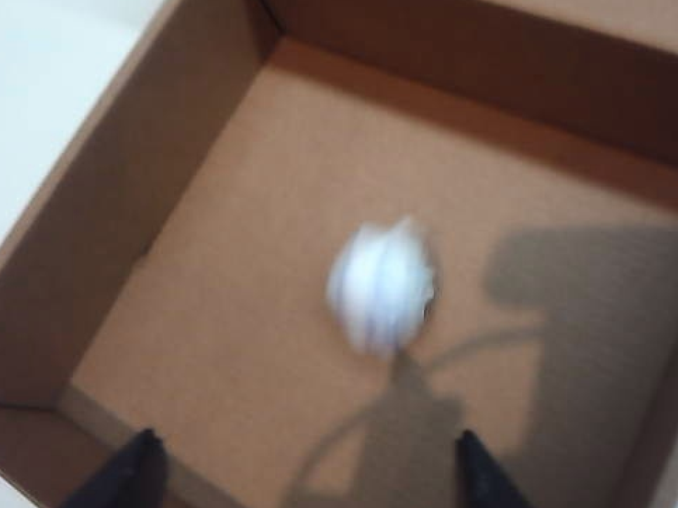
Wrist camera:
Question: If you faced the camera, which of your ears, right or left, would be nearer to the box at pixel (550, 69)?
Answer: left

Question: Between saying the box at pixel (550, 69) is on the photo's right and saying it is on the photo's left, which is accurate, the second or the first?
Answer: the first

